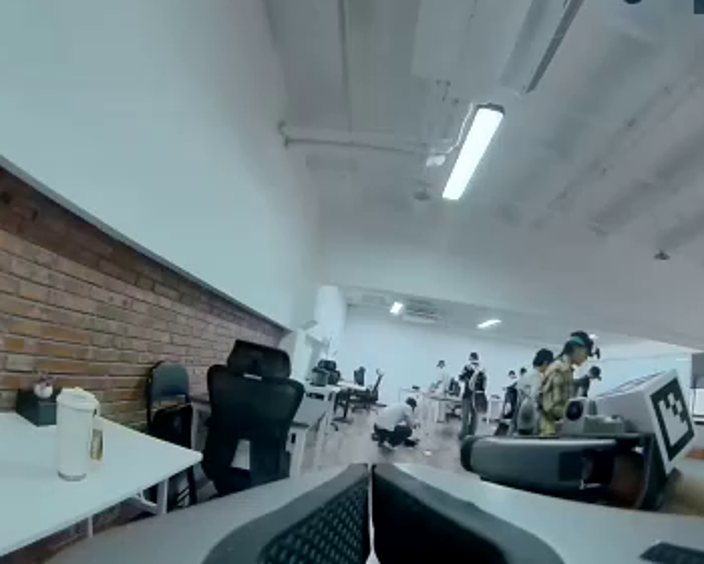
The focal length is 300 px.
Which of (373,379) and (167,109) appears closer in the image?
(167,109)

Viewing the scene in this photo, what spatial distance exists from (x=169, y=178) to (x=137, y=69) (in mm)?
443

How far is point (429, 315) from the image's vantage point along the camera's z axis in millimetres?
4881

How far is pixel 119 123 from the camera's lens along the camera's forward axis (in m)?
0.826

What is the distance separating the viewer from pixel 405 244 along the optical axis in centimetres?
369.5

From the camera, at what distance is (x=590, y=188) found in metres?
2.794

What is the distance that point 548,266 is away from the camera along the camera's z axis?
3.552 m

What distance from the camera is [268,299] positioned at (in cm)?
252.4

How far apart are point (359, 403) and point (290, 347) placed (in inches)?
82.46

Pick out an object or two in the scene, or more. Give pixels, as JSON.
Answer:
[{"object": "bottle", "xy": [77, 434]}]

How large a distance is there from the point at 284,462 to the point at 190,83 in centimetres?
187.6

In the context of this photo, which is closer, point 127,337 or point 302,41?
point 127,337

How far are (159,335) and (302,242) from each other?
6.885ft

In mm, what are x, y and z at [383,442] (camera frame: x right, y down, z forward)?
(431, 2237, 3873)

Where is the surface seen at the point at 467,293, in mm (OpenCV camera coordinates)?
(1417, 119, 3581)

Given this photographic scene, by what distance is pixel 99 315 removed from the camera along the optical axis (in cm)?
99.5

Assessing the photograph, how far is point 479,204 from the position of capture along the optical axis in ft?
11.474

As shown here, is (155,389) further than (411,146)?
No
